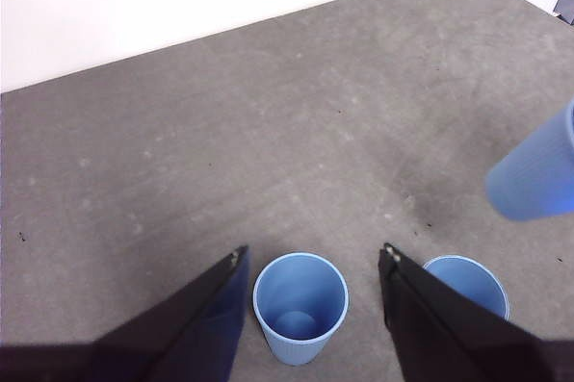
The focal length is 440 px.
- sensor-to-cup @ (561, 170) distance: 36.9cm
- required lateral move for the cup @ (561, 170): right
